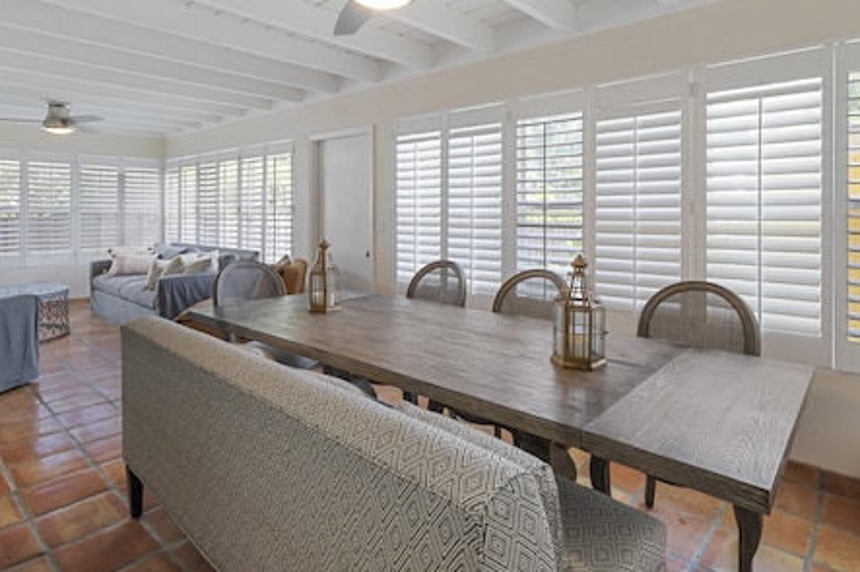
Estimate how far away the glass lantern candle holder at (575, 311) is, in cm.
163.1
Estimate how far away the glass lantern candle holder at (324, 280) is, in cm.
248.4
